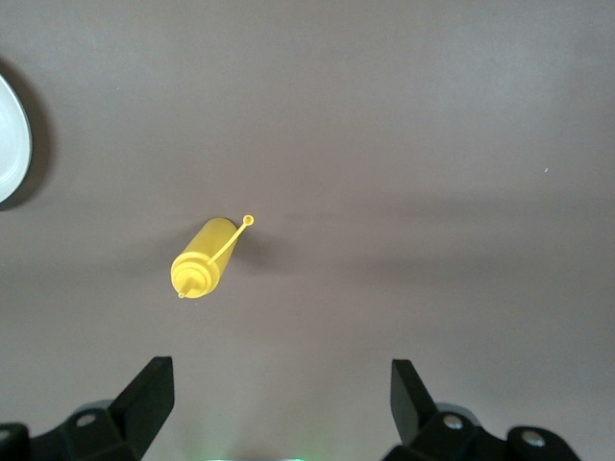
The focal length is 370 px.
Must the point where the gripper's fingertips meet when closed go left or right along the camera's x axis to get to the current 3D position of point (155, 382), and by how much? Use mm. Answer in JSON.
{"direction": "left", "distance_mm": 45}

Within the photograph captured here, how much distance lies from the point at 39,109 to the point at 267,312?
38.3 cm

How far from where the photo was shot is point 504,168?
0.492 m

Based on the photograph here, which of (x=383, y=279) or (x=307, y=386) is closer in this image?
(x=383, y=279)

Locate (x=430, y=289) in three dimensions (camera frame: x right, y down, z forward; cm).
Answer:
(17.4, 8.3, 53.9)

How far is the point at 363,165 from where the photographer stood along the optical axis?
1.571 feet

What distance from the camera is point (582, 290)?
55.5cm

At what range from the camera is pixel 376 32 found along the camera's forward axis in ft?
1.427

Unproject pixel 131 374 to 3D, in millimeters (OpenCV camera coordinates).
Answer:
(-269, 213, 554)

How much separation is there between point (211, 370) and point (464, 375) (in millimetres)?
396

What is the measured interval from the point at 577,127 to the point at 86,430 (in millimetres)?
591

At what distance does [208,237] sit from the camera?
413 millimetres

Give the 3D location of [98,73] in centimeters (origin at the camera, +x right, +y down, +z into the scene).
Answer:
(-24.8, -18.6, 43.1)

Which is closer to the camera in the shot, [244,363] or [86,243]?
[86,243]

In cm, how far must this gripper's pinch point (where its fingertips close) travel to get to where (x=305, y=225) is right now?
34.2

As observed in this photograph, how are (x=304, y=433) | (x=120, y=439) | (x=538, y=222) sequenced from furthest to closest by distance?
(x=304, y=433) > (x=538, y=222) > (x=120, y=439)

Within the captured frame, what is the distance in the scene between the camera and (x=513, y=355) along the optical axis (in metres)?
0.583

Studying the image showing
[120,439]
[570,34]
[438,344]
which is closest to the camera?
[120,439]

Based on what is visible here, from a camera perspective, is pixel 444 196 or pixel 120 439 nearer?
pixel 120 439

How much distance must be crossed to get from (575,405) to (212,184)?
68.6cm

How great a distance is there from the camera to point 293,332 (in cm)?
54.8

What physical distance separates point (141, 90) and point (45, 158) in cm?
15.0

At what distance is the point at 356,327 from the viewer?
55.1 cm

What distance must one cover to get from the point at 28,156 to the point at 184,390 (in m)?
0.385

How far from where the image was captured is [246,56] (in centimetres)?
43.4

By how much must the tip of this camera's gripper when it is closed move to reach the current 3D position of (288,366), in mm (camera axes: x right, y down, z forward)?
(-22, 145, 401)

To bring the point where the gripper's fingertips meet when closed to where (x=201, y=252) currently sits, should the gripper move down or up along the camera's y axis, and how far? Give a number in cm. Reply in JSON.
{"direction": "up", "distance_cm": 4.0}
